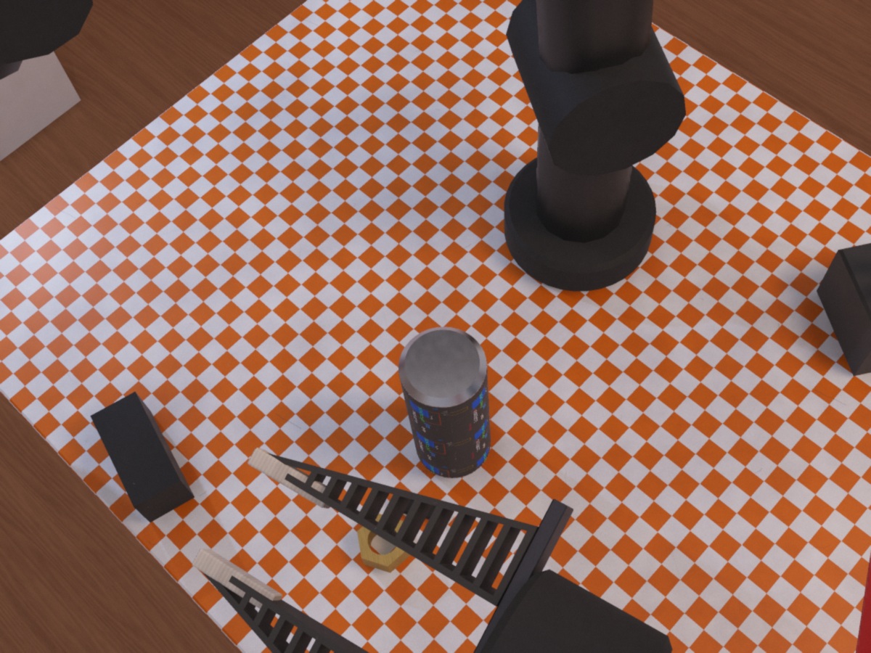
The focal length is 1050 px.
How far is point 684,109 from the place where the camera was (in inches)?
24.82

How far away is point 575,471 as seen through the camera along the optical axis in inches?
28.53

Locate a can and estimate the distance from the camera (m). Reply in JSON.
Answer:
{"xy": [447, 400], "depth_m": 0.611}

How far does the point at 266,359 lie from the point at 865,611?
23.86 inches

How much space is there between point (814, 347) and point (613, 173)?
0.665 feet

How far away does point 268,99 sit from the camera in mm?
896

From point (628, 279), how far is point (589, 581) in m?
0.232

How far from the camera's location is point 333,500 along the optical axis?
0.409 m

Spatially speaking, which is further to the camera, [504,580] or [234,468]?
[234,468]

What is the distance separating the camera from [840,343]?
0.753 metres

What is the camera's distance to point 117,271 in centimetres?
82.5

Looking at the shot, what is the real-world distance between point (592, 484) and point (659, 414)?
7.1cm

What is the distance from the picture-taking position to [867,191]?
81.5cm

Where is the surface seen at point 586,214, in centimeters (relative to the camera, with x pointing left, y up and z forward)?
(-10.6, 7.9, 73.6)

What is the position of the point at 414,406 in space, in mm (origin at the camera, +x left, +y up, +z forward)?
(13, -48, 630)

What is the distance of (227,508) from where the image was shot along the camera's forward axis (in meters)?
0.729

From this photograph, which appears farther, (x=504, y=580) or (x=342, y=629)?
(x=342, y=629)

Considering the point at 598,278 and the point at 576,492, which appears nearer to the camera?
the point at 576,492
